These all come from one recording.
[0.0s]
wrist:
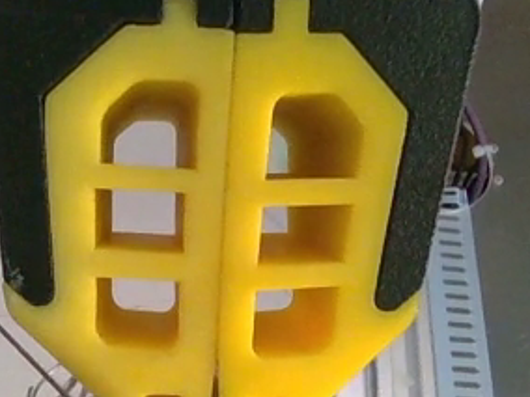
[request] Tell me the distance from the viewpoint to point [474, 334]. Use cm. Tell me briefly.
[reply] The depth is 52.4 centimeters.
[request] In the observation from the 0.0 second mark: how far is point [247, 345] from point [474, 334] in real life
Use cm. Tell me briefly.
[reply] About 46.6 centimeters apart.
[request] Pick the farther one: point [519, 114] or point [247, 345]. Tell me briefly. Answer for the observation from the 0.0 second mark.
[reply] Point [519, 114].
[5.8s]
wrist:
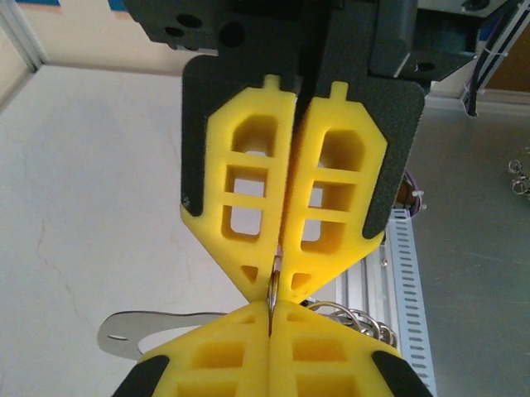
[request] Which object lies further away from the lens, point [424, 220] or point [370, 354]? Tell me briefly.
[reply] Point [424, 220] is the farther one.
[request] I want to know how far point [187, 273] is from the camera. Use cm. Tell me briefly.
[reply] Somewhere near 49.4 centimeters.
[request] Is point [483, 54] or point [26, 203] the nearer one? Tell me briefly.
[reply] Point [26, 203] is closer.
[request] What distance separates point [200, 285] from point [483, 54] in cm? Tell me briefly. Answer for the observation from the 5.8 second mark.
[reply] About 69.4 centimeters apart.
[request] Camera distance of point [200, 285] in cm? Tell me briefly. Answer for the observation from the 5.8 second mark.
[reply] I'd say 48.3 centimeters.
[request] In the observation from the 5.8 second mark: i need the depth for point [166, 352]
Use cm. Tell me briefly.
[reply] The depth is 6.6 centimeters.
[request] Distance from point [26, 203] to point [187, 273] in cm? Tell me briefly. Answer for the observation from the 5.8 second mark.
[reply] I get 32.0 centimeters.
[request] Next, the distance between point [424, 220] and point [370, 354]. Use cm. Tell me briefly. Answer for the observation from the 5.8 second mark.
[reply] 54.9 centimeters or so.
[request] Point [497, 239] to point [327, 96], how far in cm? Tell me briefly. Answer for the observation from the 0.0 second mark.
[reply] They're about 51.6 centimeters apart.
